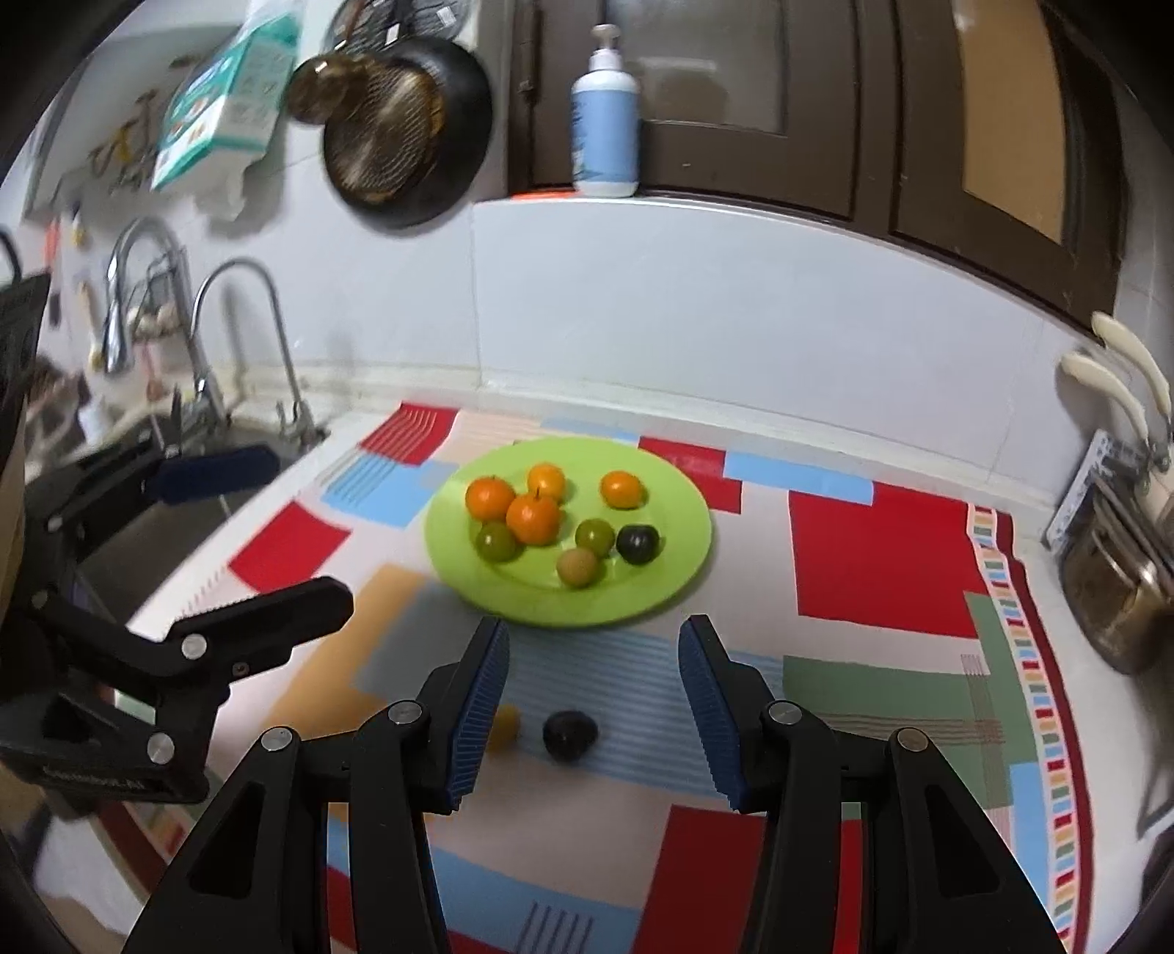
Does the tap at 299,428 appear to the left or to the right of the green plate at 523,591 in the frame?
left

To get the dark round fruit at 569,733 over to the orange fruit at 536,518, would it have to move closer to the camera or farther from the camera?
farther

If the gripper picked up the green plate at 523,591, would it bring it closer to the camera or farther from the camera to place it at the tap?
farther

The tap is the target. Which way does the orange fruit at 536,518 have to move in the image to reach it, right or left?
left

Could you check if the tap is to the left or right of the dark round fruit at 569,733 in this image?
left

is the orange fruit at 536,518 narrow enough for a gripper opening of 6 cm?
yes

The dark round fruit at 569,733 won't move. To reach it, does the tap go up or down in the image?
down

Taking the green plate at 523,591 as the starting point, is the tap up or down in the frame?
up

